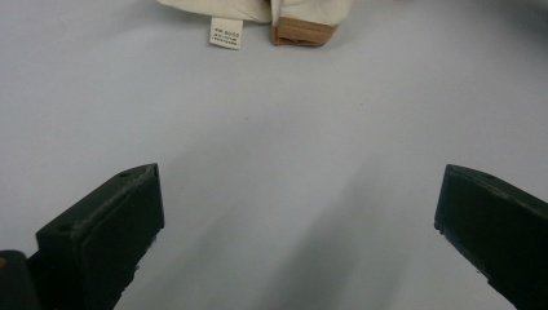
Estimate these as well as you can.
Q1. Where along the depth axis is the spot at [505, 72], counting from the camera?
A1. It's about 218 millimeters away.

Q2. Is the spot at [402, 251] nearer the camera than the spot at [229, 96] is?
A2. yes

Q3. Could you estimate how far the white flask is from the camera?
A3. The camera can't see the white flask from here.

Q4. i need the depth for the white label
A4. Approximately 181 millimeters.

